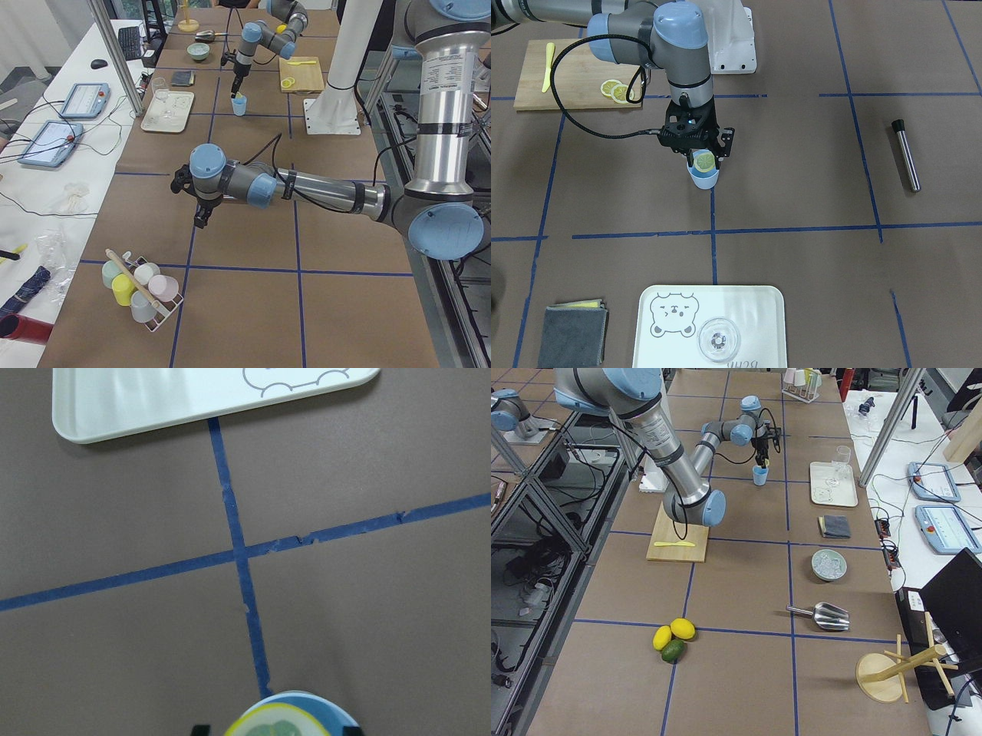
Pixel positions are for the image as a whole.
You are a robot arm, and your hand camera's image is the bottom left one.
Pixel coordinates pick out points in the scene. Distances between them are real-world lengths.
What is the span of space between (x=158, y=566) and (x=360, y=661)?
0.567ft

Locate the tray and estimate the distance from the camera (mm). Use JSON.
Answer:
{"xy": [154, 403], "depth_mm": 332}

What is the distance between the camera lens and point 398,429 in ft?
0.960

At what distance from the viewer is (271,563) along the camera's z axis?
0.922 feet

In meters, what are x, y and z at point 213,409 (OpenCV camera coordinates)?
(-0.030, -0.128, 0.320)

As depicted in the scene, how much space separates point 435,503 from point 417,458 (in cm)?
4.0

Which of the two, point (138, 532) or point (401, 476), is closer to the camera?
point (401, 476)

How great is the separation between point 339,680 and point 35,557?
0.273 metres

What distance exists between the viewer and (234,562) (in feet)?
0.935

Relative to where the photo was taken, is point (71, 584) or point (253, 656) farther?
point (71, 584)

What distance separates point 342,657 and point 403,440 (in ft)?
0.595

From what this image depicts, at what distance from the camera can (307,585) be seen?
273 millimetres

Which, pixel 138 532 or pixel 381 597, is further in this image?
pixel 138 532

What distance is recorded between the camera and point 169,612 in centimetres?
28.3

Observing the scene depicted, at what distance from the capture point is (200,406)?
0.322 metres

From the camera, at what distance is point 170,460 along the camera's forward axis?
0.315 m

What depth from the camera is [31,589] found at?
0.305 meters

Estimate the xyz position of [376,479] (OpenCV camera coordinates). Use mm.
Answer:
(105, -57, 285)
